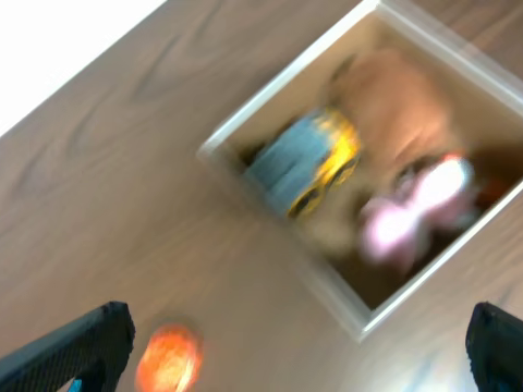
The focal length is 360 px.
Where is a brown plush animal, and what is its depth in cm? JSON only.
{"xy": [384, 93], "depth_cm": 28.4}
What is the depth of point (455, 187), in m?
0.286
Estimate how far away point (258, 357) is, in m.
0.332
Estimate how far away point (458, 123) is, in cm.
31.9
